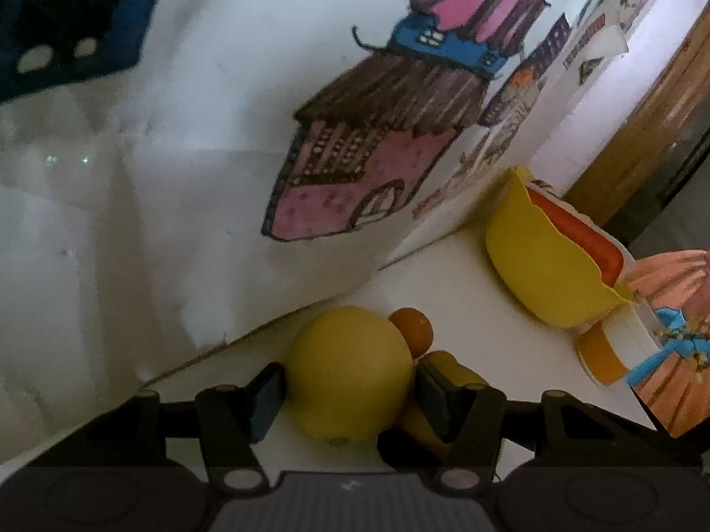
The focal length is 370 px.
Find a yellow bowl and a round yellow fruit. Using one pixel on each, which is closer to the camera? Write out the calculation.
Yellow bowl: at (548, 272), depth ≈ 32.4 cm
Round yellow fruit: at (349, 367), depth ≈ 13.4 cm
Comparison: 13.4 < 32.4
Closer to the camera: round yellow fruit
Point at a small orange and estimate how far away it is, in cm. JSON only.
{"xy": [413, 324], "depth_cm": 22.0}
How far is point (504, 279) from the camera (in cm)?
37.1
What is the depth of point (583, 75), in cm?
29.3
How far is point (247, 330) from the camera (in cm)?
13.6
